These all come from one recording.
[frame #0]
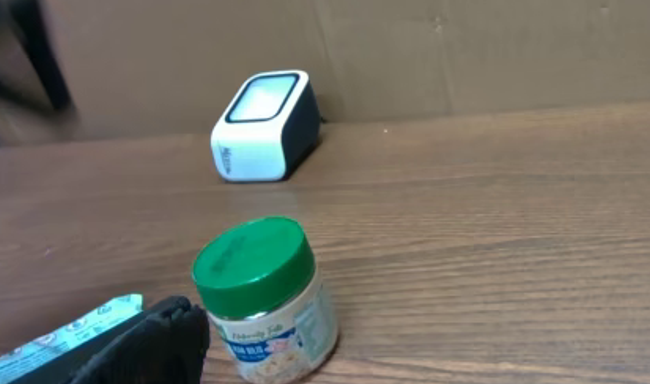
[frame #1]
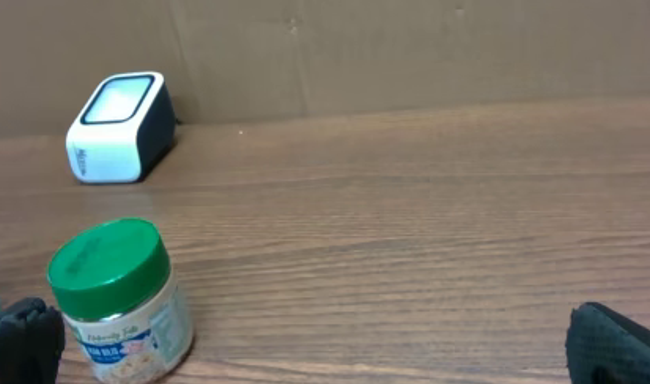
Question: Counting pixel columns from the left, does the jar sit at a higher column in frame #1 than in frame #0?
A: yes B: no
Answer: B

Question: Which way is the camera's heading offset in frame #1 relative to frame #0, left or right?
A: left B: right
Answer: B

